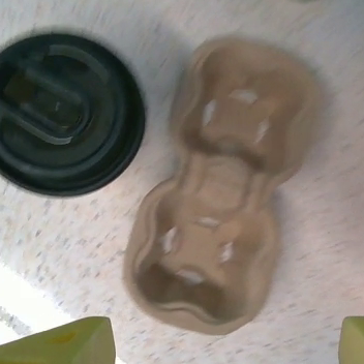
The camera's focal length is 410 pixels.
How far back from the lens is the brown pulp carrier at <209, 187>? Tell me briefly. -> About 290 millimetres.
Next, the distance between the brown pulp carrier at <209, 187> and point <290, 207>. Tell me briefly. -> About 88 millimetres.
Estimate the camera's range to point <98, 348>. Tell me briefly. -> Somewhere near 85 millimetres.
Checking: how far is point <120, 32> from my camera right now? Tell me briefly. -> Roughly 335 millimetres from the viewpoint.
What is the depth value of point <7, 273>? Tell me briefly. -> It's about 318 millimetres away.
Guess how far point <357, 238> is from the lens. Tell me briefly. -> It's 338 millimetres away.
